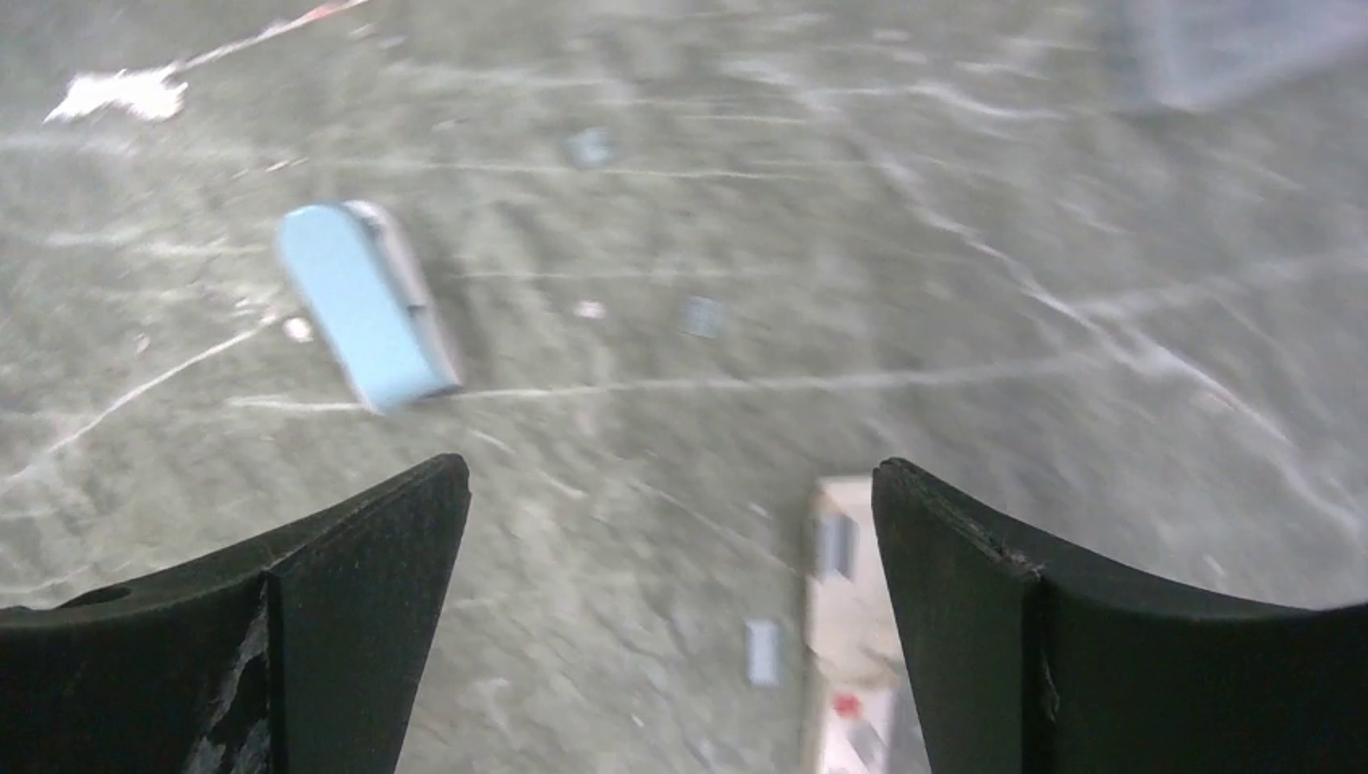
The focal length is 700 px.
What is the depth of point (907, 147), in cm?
25.7
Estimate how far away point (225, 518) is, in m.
0.23
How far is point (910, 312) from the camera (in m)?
0.27
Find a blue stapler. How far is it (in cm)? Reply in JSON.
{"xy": [344, 249], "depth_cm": 18.9}
